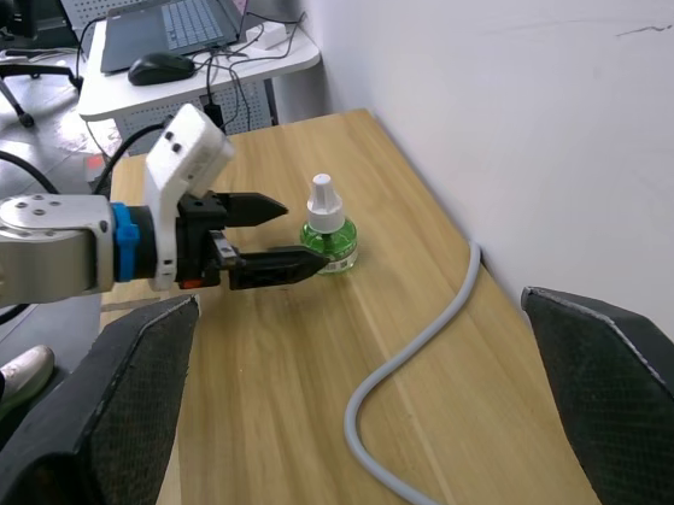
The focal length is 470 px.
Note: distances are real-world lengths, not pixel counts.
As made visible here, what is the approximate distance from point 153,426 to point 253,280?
259 millimetres

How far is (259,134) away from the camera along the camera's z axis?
57.5 centimetres

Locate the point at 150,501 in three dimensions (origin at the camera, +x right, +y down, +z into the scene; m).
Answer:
(-0.030, 0.040, 0.074)

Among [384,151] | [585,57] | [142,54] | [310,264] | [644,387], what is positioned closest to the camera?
[644,387]

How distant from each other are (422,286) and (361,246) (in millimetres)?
68

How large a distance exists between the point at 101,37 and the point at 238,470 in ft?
3.270

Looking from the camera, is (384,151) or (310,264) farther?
(384,151)

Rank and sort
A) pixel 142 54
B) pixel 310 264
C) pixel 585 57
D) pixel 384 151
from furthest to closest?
1. pixel 142 54
2. pixel 384 151
3. pixel 310 264
4. pixel 585 57

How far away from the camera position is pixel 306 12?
3.114 ft

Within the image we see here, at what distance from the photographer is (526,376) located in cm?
31.0

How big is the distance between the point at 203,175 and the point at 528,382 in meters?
0.249

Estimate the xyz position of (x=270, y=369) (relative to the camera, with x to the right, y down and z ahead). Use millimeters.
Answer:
(-47, 82, 330)

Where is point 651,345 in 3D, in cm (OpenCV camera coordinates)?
(4.8, 1.4, 7.2)

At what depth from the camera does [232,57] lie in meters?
0.836

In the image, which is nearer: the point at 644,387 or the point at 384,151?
the point at 644,387

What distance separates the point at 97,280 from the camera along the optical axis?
0.297 metres

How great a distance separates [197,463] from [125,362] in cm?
25.1

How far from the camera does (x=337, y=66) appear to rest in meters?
0.854

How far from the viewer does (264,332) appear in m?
0.354

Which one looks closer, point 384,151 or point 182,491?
point 182,491

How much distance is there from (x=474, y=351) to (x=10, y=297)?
0.295 m

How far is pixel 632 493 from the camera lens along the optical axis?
7.1 centimetres

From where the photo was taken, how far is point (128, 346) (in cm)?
7.1
